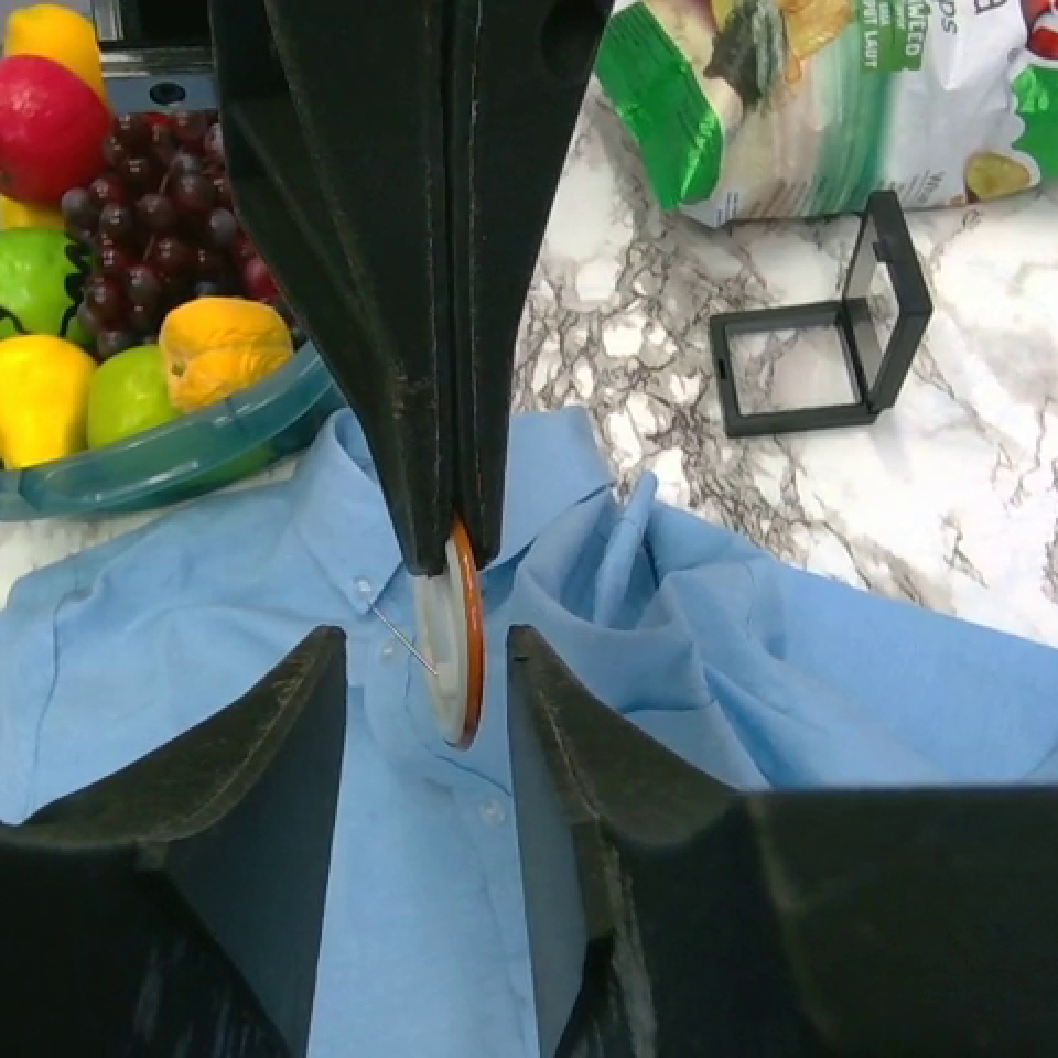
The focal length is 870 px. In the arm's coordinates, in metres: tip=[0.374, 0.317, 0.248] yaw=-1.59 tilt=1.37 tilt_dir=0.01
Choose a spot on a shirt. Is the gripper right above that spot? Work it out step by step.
Shirt: at (774, 673)
Spot straight below the gripper: (424, 648)
Error right in the image ≈ 0.084 m
Error up in the image ≈ 0.037 m (as if seen from straight overhead; perspective puts the point's pixel below the landing spot)
Image right, in the arm's axes = (cos(yaw), sin(yaw)) = (cos(-1.59), sin(-1.59)) = (-0.019, -1.000)
Image up, in the arm's axes = (-sin(yaw), cos(yaw)) = (1.000, -0.019)
Move = error right × image right + error up × image up = 0.084 × (-0.019, -1.000) + 0.037 × (1.000, -0.019) = (0.035, -0.085) m
Target = tip + move = (0.374, 0.317) + (0.035, -0.085) = (0.409, 0.232) m
Length of the move = √(0.035² + (-0.085)²) = 0.092 m
Lined up (within 0.02 m)? 0.092 ≥ 0.02, so no
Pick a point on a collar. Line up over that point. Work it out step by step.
Collar: at (344, 527)
Spot straight below the gripper: (424, 648)
Error right in the image ≈ -0.079 m
Error up in the image ≈ 0.141 m
Image right, in the arm's axes = (cos(yaw), sin(yaw)) = (cos(-1.59), sin(-1.59)) = (-0.019, -1.000)
Image up, in the arm's axes = (-sin(yaw), cos(yaw)) = (1.000, -0.019)
Move = error right × image right + error up × image up = -0.079 × (-0.019, -1.000) + 0.141 × (1.000, -0.019) = (0.143, 0.076) m
Target = tip + move = (0.374, 0.317) + (0.143, 0.076) = (0.517, 0.393) m
Length of the move = √(0.143² + 0.076²) = 0.162 m
Lined up before moving (within 0.02 m)? 0.162 ≥ 0.02, so no
